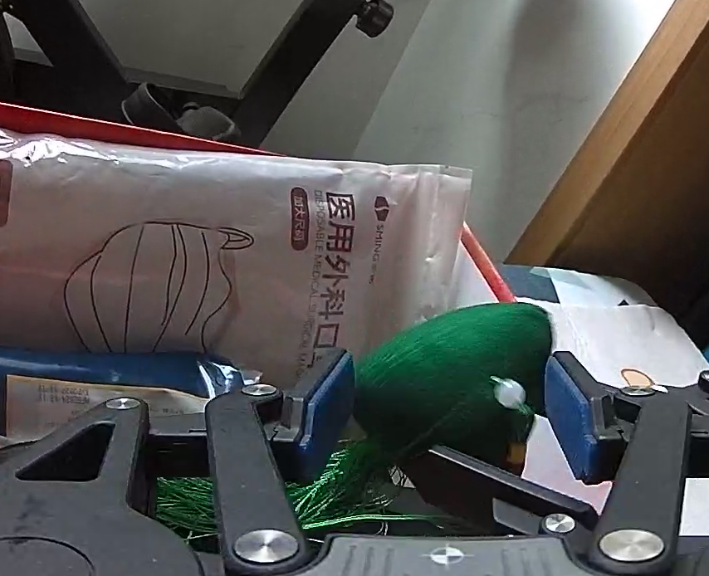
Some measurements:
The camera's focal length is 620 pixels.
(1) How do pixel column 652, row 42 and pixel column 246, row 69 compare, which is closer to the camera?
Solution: It looks like pixel column 652, row 42 is nearer.
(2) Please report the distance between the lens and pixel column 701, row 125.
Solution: Approximately 57.5 cm.
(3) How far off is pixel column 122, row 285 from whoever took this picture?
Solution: I'd estimate 24.5 cm.
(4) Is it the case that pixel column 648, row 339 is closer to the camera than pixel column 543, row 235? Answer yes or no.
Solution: yes
